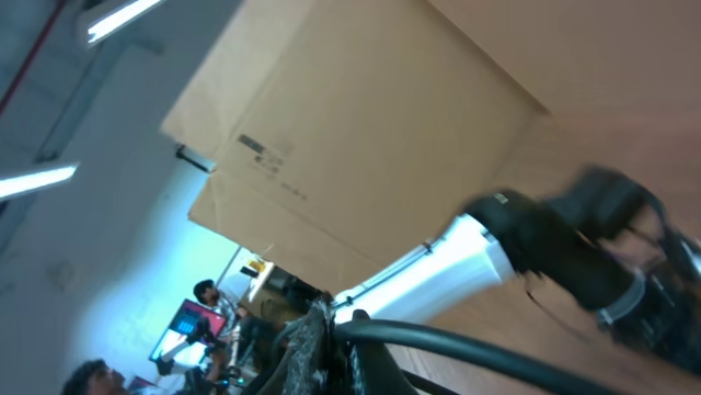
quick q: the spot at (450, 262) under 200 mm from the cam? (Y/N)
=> N
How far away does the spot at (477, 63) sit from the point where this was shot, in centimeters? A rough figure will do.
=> 97 cm
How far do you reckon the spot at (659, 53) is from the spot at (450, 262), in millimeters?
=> 531 mm
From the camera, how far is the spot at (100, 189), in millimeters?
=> 3975 mm
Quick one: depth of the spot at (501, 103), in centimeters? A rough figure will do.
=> 101 cm
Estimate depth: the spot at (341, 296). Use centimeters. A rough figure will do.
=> 40 cm
